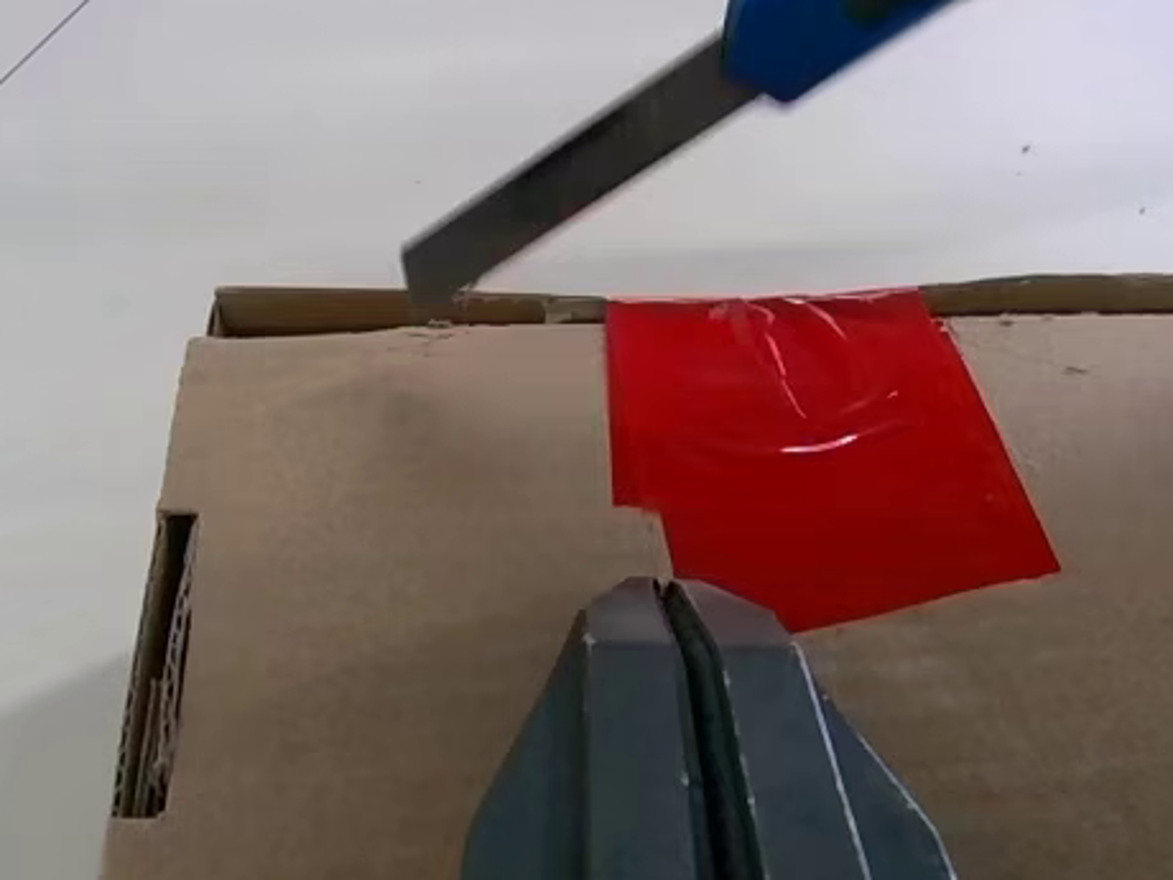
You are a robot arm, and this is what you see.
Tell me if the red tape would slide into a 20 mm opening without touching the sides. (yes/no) No.
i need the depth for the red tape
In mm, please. Approx. 128 mm.
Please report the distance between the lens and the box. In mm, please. Approx. 101 mm.
